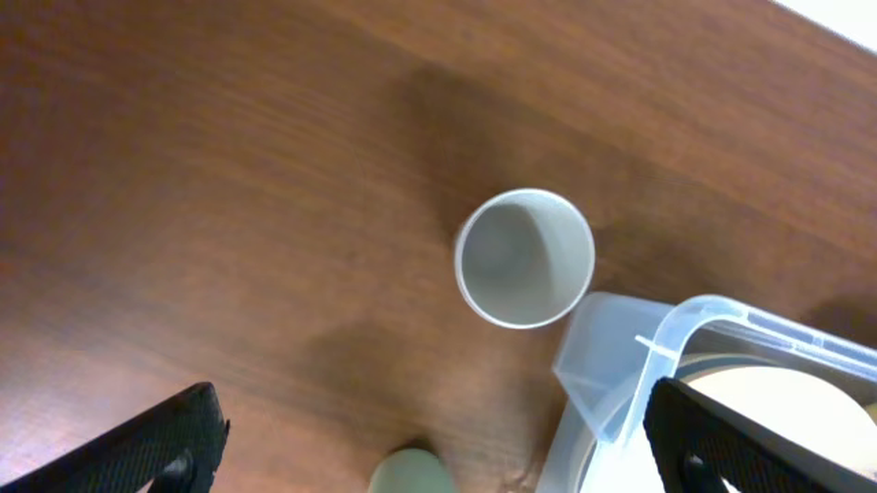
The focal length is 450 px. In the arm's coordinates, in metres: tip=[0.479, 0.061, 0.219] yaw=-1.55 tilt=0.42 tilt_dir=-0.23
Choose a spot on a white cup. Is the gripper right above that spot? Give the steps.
White cup: at (525, 255)
Going straight down, the gripper lands at: (404, 278)
Gap right in the picture: about 0.087 m
Gap up in the picture: about 0.017 m
Picture right, in the arm's axes = (cos(yaw), sin(yaw)) = (cos(-1.55), sin(-1.55)) = (0.021, -1.000)
Picture up, in the arm's axes = (-sin(yaw), cos(yaw)) = (1.000, 0.021)
Move = gap right * picture right + gap up * picture up = 0.087 * (0.021, -1.000) + 0.017 * (1.000, 0.021) = (0.019, -0.087) m
Goal = tip + move = (0.479, 0.061) + (0.019, -0.087) = (0.498, -0.026) m
Distance to move = sqrt(0.019^2 + (-0.087)^2) = 0.089 m
Lined up (within 0.02 m)? 0.089 >= 0.02, so no
